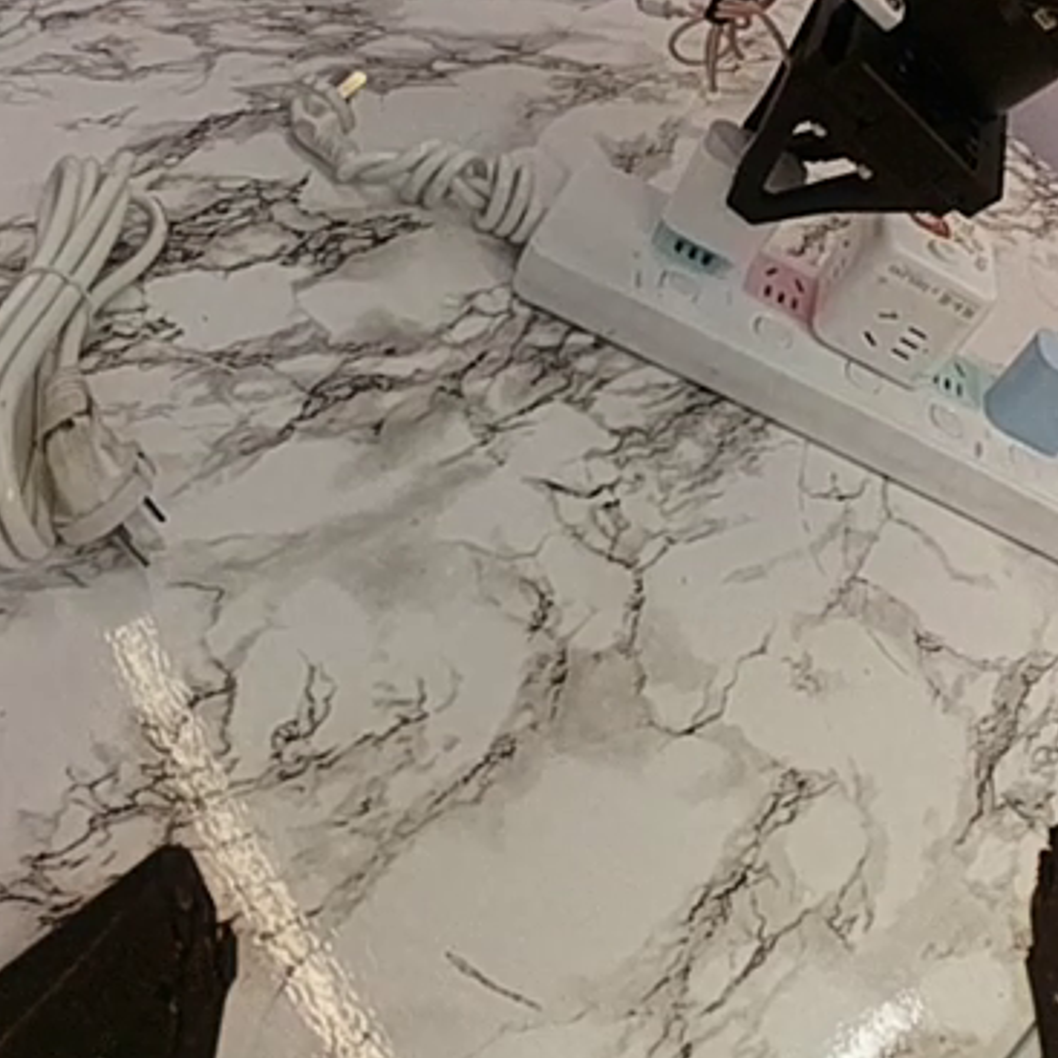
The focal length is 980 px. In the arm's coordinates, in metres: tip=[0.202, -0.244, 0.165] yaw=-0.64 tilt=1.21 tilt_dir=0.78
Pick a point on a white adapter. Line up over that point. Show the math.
White adapter: at (906, 283)
Where the gripper would land: (392, 1032)
Offset right in the image ≈ 0.150 m
Offset up in the image ≈ 0.252 m
Image right, in the arm's axes = (cos(yaw), sin(yaw)) = (cos(-0.64), sin(-0.64)) = (0.802, -0.597)
Image up, in the arm's axes = (-sin(yaw), cos(yaw)) = (0.597, 0.802)
Move = offset right * image right + offset up * image up = 0.150 * (0.802, -0.597) + 0.252 * (0.597, 0.802) = (0.271, 0.113) m
Target = tip + move = (0.202, -0.244) + (0.271, 0.113) = (0.473, -0.131) m
Distance to move = sqrt(0.271^2 + 0.113^2) = 0.294 m
Lined up before the move (within 0.02 m)? 0.294 >= 0.02, so no
